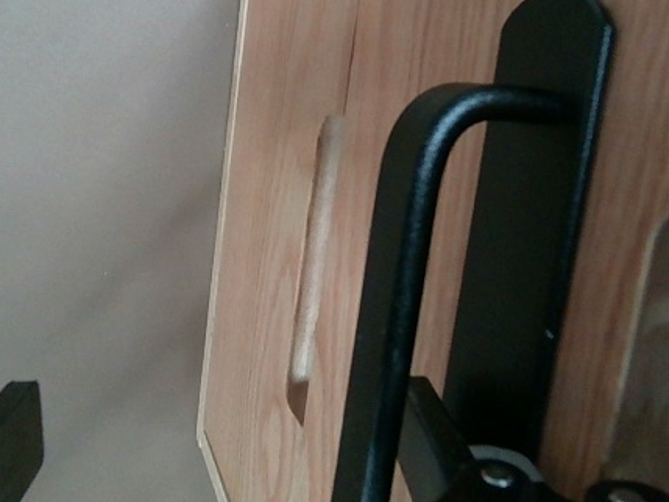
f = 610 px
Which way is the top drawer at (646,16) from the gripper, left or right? Right.
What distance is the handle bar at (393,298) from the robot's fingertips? ~6.7cm.
